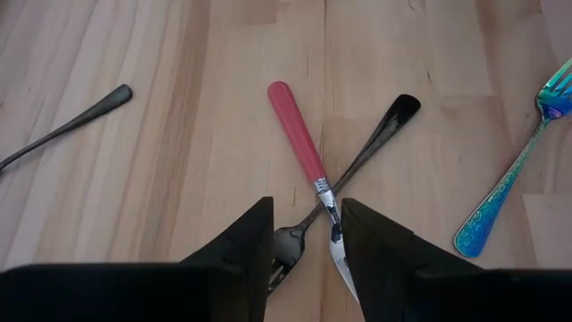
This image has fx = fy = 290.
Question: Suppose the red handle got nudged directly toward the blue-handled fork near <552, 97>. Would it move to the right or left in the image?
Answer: right

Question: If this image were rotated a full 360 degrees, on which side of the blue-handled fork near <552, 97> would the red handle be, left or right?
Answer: left

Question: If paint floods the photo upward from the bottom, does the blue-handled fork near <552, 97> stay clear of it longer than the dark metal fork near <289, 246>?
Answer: yes

